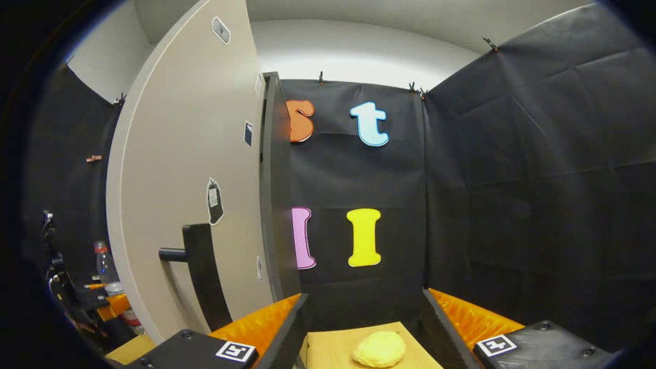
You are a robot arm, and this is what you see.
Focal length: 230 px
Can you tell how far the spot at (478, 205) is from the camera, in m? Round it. 0.74 m
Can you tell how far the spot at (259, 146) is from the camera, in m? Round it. 0.44 m
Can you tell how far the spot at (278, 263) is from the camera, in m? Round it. 0.42 m
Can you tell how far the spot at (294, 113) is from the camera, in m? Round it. 1.05 m
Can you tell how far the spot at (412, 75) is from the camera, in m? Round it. 1.26 m
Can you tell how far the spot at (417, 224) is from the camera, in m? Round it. 1.05 m
